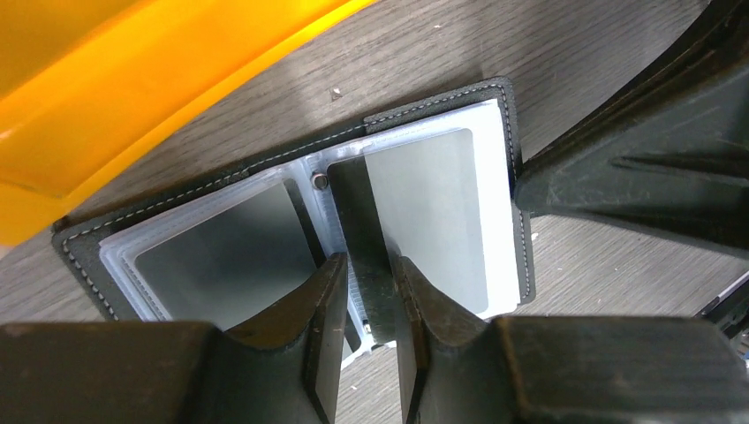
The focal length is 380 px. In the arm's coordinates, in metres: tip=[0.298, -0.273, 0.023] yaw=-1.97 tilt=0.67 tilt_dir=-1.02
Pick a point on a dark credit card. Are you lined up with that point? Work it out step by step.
Dark credit card: pixel (353, 221)
Where the gripper would land if lowered straight down: (365, 259)
Gap right in the picture ≈ -0.004 m
Gap up in the picture ≈ 0.017 m
Picture right, in the arm's axes = (cos(yaw), sin(yaw)) = (cos(-1.97), sin(-1.97)) = (-0.389, -0.921)
Picture up, in the arm's axes = (-sin(yaw), cos(yaw)) = (0.921, -0.389)
Move = gap right * picture right + gap up * picture up = -0.004 * (-0.389, -0.921) + 0.017 * (0.921, -0.389) = (0.017, -0.003) m
New position = tip + move = (0.298, -0.273) + (0.017, -0.003) = (0.315, -0.276) m
Distance to move = sqrt(0.017^2 + (-0.003)^2) = 0.017 m
Lined up (within 0.02 m)? 0.017 < 0.02, so yes
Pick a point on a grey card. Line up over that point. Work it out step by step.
Grey card: pixel (424, 221)
Where the gripper would land if lowered straight down: (365, 259)
Gap right in the picture ≈ 0.023 m
Gap up in the picture ≈ 0.014 m
Picture right, in the arm's axes = (cos(yaw), sin(yaw)) = (cos(-1.97), sin(-1.97)) = (-0.389, -0.921)
Picture up, in the arm's axes = (-sin(yaw), cos(yaw)) = (0.921, -0.389)
Move = gap right * picture right + gap up * picture up = 0.023 * (-0.389, -0.921) + 0.014 * (0.921, -0.389) = (0.004, -0.027) m
New position = tip + move = (0.298, -0.273) + (0.004, -0.027) = (0.302, -0.300) m
Distance to move = sqrt(0.004^2 + (-0.027)^2) = 0.027 m
Already lined up (within 0.02 m)? 0.027 >= 0.02, so no
